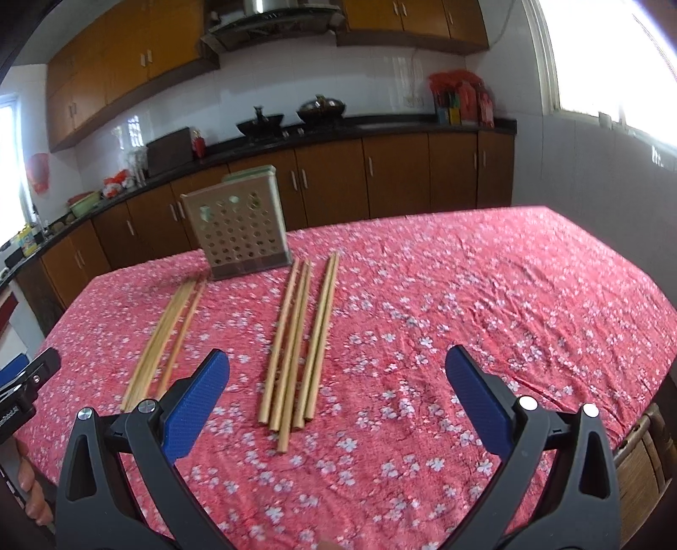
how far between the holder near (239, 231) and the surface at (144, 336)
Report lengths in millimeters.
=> Roughly 204 mm in a straight line.
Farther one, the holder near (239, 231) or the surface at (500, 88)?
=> The surface at (500, 88) is the more distant one.
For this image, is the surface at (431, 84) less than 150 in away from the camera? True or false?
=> true
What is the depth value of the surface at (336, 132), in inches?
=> 51.5 in from the camera.
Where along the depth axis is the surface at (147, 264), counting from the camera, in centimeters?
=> The surface at (147, 264) sits about 47.3 cm away.
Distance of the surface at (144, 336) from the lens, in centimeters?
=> 27.7 cm or so.
